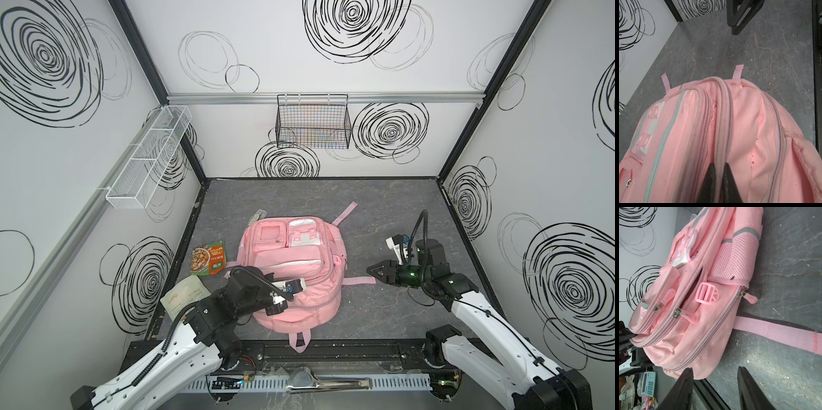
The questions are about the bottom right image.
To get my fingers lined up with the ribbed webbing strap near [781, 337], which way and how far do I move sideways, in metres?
Looks like 0.109 m to the right.

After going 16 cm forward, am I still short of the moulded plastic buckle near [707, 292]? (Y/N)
N

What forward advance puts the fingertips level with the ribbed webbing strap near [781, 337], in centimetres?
Estimated 8.0 cm.

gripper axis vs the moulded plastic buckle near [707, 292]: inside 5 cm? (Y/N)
Y

